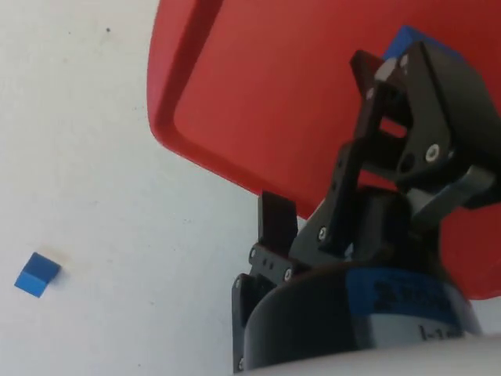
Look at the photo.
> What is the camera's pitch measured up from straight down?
33°
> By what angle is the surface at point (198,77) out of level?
4°
